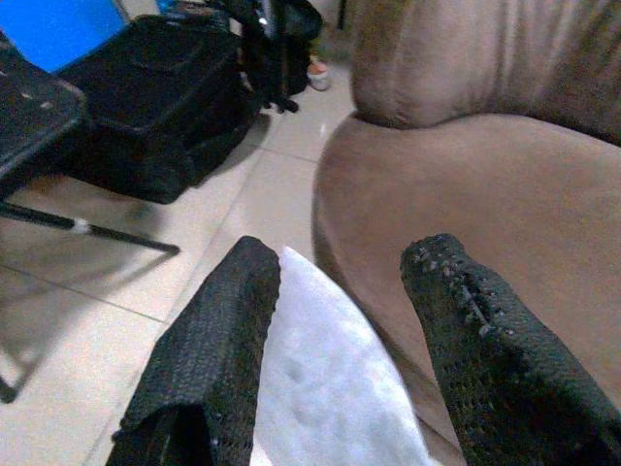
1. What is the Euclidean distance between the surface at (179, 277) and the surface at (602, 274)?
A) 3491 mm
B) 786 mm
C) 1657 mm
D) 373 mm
B) 786 mm
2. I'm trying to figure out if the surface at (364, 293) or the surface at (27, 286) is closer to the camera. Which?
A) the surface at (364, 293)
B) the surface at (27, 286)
A) the surface at (364, 293)
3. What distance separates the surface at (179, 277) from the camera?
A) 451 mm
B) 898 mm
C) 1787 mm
B) 898 mm
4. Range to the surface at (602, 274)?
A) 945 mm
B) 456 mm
B) 456 mm
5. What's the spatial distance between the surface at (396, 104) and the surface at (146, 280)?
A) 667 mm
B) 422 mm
A) 667 mm
